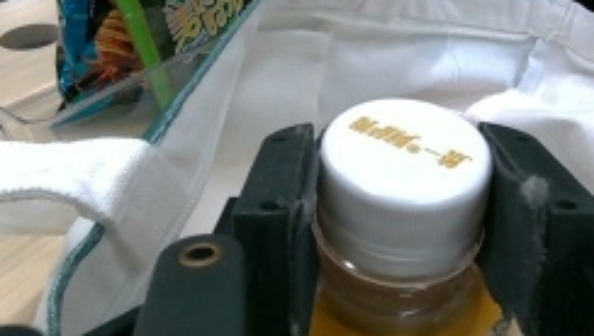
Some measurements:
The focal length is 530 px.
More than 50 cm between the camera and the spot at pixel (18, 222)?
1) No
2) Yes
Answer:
1)
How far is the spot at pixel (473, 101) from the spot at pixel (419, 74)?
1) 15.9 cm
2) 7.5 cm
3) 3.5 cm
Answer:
3)
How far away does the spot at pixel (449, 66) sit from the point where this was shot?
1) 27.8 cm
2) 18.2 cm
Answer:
1)
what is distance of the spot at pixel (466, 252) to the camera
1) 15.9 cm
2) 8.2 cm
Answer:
2)
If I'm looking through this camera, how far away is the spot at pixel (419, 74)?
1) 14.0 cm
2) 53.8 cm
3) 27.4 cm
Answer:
3)
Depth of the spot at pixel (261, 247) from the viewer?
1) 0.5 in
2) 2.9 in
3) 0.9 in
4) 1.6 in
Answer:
2)
